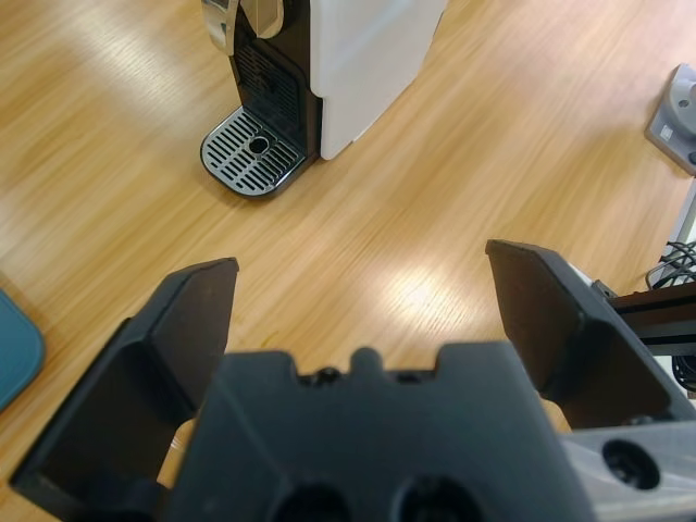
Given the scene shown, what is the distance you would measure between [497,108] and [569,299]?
16.26 inches

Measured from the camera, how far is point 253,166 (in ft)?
1.011

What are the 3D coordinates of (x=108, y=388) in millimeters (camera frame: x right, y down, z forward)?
(-51, 22, 66)

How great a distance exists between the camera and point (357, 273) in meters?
0.327

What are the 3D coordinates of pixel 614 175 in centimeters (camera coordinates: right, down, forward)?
(33.2, -13.6, 40.8)

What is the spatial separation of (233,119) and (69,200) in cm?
17.1

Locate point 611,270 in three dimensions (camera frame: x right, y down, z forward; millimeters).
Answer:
(300, -14, 376)

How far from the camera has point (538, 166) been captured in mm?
392

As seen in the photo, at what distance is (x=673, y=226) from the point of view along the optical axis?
0.406 metres

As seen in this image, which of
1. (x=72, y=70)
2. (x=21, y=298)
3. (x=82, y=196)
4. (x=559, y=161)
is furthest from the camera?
(x=559, y=161)

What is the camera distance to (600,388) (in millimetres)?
73

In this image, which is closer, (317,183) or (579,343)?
(579,343)

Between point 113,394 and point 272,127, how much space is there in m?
0.308

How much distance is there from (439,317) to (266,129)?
255mm

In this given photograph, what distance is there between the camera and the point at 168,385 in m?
0.081

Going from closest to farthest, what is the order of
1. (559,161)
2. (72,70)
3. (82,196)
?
(82,196) → (72,70) → (559,161)

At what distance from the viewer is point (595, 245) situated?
0.380m

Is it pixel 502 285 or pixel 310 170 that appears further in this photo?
pixel 310 170

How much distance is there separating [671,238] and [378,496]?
1.784 feet

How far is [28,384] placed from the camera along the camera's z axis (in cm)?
25.7

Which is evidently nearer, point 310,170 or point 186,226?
point 186,226

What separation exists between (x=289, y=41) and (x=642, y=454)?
0.257 metres

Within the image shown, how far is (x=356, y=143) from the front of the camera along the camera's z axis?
36.0 centimetres
